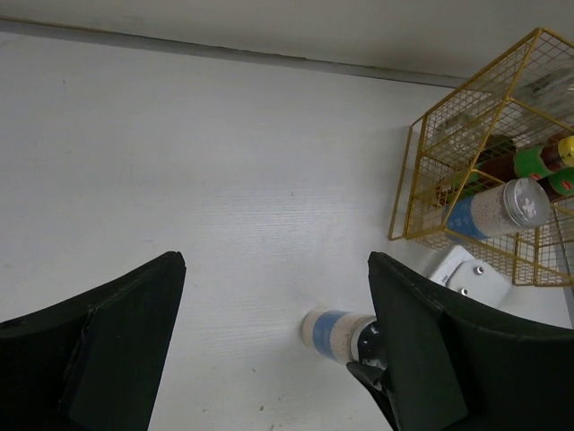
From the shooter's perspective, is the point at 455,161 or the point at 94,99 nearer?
the point at 94,99

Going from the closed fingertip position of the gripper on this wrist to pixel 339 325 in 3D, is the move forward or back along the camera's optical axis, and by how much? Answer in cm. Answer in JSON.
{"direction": "forward", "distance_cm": 23.3}

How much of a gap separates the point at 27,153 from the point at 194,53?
257 millimetres

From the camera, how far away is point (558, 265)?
25.27 inches

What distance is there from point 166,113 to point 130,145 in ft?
0.218

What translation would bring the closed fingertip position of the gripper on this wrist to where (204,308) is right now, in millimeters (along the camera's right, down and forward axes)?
(-100, 94, 291)

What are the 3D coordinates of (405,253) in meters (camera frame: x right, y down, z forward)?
(0.181, 0.051, 0.544)

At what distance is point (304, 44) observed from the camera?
539mm

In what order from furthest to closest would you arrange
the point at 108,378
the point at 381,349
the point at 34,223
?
1. the point at 34,223
2. the point at 381,349
3. the point at 108,378

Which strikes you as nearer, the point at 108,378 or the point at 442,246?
the point at 108,378

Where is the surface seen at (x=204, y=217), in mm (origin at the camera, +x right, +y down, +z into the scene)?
(-113, -4, 463)

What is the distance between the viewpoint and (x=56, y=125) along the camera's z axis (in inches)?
16.99

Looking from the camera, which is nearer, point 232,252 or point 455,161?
point 232,252

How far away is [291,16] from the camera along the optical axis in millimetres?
484

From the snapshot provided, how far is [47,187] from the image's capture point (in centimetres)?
41.4

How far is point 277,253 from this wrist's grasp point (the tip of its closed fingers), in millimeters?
335

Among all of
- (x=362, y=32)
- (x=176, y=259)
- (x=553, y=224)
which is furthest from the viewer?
(x=553, y=224)

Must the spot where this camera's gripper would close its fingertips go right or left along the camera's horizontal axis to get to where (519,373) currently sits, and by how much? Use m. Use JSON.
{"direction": "right", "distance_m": 0.041}

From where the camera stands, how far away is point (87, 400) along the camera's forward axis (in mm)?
78

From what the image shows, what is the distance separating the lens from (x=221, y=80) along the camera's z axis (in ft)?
1.680

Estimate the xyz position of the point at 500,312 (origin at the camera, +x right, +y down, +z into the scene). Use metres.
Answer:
(0.050, 0.022, 0.083)

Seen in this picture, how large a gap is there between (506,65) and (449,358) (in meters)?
0.539

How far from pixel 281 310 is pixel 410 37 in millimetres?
463

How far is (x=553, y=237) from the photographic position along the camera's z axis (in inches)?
25.65

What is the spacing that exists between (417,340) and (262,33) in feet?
1.712

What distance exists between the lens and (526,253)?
2.004 feet

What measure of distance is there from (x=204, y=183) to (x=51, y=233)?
0.616 ft
